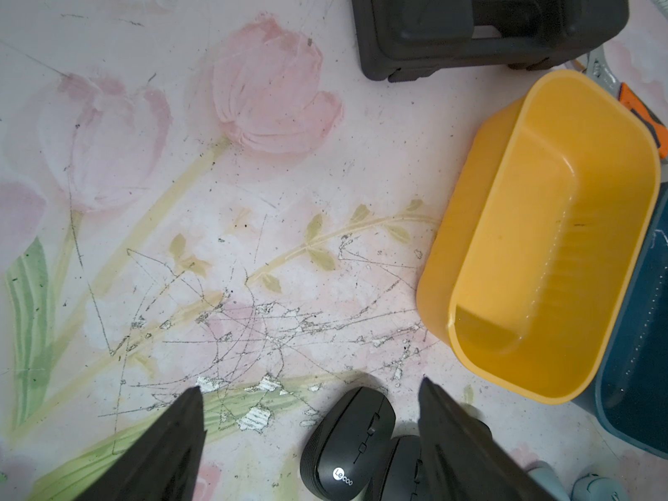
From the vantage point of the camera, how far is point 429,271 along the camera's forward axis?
26.2cm

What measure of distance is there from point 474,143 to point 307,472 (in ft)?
1.043

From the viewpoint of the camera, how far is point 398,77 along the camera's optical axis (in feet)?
0.824

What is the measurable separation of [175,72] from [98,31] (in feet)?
0.191

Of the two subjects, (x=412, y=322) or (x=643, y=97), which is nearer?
(x=412, y=322)

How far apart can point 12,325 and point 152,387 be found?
4.20 inches

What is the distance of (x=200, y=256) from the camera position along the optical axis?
22.4 centimetres

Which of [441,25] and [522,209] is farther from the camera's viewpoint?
[522,209]

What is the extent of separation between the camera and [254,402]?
0.242 m

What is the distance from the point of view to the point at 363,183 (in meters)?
0.263

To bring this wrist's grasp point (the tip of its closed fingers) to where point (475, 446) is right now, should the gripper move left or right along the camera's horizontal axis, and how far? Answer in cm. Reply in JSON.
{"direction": "right", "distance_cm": 4.0}

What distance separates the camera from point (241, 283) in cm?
23.5

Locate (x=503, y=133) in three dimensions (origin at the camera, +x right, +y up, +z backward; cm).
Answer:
(13.8, 9.0, -23.9)

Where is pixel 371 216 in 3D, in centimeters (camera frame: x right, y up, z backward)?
(3.4, 3.0, -26.6)

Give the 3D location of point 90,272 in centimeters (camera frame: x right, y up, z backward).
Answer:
(-18.7, -1.6, -20.2)

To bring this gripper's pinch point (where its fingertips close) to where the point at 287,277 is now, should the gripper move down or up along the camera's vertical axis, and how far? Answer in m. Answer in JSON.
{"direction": "up", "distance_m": 0.027}

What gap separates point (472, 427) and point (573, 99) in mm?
301

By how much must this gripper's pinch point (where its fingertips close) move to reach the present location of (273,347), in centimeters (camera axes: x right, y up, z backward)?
(-4.7, -3.1, -14.9)

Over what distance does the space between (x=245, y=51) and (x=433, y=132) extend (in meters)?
0.186

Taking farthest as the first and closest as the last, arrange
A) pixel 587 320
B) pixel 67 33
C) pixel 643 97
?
pixel 643 97
pixel 587 320
pixel 67 33

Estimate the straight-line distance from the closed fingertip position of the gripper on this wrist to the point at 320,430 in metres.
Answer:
0.180

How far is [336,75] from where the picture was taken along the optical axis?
251mm

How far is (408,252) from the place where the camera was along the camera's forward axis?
279mm

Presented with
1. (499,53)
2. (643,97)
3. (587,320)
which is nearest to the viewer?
(499,53)

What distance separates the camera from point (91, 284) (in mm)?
202

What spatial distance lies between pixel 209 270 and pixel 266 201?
7.2cm

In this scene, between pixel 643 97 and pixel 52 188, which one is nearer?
pixel 52 188
